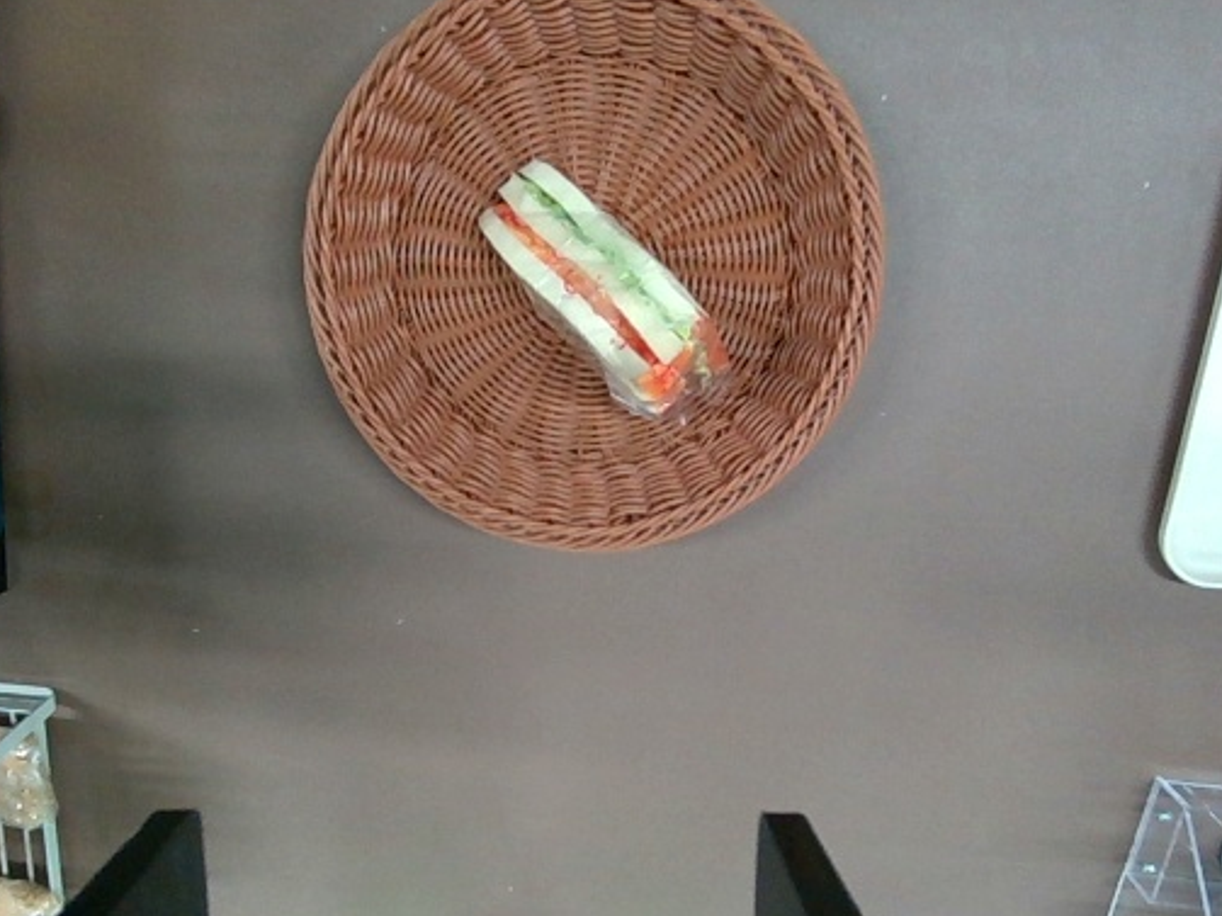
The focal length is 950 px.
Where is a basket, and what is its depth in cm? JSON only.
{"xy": [625, 69], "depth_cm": 48.7}
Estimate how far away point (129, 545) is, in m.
0.60
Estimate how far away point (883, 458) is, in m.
0.56
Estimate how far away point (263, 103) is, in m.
0.51
